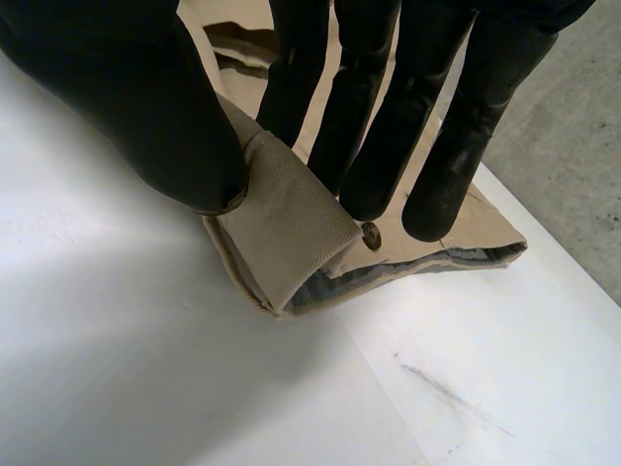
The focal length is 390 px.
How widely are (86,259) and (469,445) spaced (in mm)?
197

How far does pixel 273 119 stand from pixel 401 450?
5.89 inches

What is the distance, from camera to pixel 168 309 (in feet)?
0.496

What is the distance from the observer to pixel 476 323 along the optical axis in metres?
0.279

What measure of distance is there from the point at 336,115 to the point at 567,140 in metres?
0.594

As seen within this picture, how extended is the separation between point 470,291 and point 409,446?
0.532ft

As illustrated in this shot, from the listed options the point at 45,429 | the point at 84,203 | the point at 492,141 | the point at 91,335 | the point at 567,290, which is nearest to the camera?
the point at 45,429

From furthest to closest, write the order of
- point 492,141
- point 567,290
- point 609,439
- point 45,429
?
1. point 492,141
2. point 567,290
3. point 609,439
4. point 45,429

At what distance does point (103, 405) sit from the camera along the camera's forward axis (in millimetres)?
118

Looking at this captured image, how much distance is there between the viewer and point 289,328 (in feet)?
0.588

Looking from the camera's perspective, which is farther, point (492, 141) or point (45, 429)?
point (492, 141)

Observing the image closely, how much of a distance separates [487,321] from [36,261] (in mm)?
280

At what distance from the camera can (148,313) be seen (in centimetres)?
14.6

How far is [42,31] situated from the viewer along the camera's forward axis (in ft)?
0.189

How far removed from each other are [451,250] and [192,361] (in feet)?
0.774

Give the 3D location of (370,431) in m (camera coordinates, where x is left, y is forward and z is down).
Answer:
(-0.026, 0.167, 0.086)

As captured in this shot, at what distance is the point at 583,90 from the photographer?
565mm

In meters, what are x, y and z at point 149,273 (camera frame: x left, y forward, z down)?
(0.065, 0.157, 0.016)

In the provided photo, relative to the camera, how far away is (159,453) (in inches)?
4.66

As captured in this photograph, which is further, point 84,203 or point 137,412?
point 84,203

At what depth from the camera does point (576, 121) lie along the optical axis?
575 millimetres

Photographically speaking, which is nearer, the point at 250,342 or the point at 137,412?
the point at 137,412

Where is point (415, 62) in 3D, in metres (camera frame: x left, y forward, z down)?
(-0.032, 0.117, -0.051)
